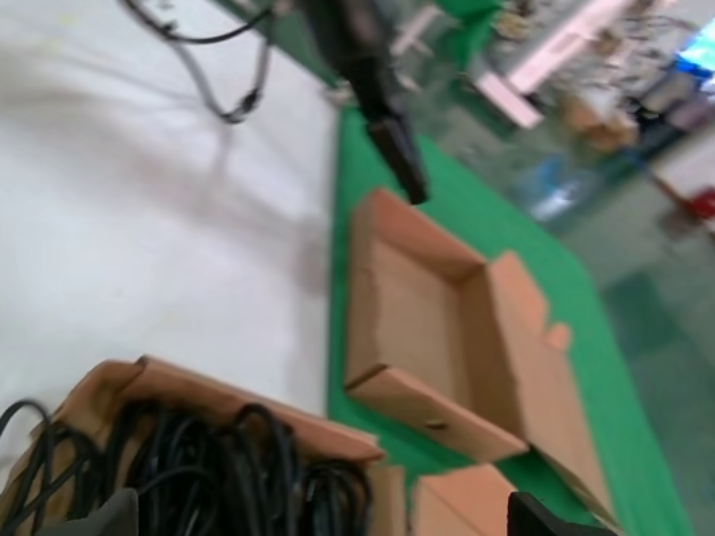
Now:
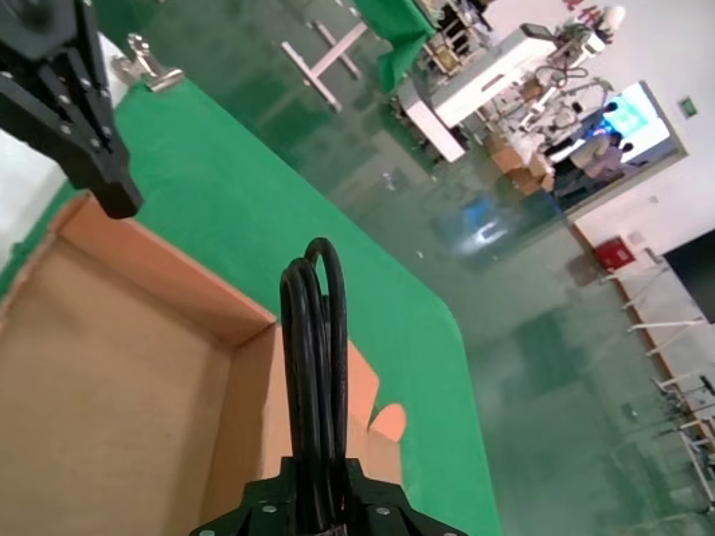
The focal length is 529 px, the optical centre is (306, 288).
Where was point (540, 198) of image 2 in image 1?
[621, 153]
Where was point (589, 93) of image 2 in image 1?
[670, 38]
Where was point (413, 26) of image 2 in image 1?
[484, 1]
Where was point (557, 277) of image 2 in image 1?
[646, 233]
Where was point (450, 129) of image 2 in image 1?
[526, 96]
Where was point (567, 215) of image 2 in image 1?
[649, 168]
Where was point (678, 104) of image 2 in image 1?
out of view
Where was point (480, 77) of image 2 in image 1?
[554, 40]
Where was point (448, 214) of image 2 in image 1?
[528, 181]
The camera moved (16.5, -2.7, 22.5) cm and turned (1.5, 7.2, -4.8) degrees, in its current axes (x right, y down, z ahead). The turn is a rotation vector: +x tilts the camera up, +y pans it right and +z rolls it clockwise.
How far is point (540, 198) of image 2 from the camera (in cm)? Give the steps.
Match in image 1: (621, 153)
Lens distortion: small
With the camera's turn undone = (621, 153) rotated by (-1.5, -7.2, 4.8) degrees = (544, 198)
Disparity in x = 544 - 540 = 4 px, too small to triangulate
Depth by eye ≈ 644.0 cm
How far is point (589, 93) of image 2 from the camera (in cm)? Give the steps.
Match in image 1: (670, 38)
Lens distortion: small
With the camera's turn undone = (670, 38) rotated by (-1.5, -7.2, 4.8) degrees = (593, 98)
Disparity in y = 98 - 93 = 5 px, too small to triangulate
Depth by eye ≈ 568.4 cm
